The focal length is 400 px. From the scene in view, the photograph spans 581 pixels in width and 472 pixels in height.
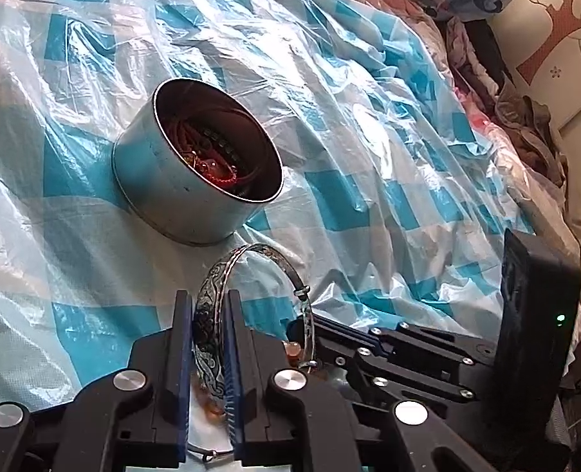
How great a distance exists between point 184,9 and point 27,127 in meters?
0.272

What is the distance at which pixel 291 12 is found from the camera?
0.622 m

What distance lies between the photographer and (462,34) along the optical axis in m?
1.274

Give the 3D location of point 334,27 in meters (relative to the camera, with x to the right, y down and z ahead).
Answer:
(0.097, -0.376, 0.659)

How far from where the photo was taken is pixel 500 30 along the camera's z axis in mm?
1471

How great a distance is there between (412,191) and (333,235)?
16.4 centimetres

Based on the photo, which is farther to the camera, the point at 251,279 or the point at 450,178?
the point at 450,178

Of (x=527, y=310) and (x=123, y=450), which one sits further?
(x=527, y=310)

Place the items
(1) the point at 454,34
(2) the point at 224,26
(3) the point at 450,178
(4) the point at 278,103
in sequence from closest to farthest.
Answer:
1. (4) the point at 278,103
2. (2) the point at 224,26
3. (3) the point at 450,178
4. (1) the point at 454,34

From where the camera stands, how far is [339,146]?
1.256 ft

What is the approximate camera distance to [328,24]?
0.659 m

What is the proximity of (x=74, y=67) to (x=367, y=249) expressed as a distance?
0.273 metres

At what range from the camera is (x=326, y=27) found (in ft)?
2.143

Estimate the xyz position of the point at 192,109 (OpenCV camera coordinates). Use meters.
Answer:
(-0.065, -0.086, 0.254)

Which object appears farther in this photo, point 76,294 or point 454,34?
point 454,34

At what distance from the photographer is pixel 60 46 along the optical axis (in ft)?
0.706

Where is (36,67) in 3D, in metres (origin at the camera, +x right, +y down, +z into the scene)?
(-0.155, -0.106, 0.194)

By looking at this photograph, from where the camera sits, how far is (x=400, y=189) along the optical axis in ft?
1.427

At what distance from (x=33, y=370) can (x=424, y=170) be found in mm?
510

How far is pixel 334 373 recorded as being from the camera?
209 millimetres

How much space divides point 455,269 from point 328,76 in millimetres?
298

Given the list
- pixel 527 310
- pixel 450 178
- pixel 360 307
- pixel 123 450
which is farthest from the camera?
pixel 450 178

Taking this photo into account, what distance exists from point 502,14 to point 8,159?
1990 millimetres
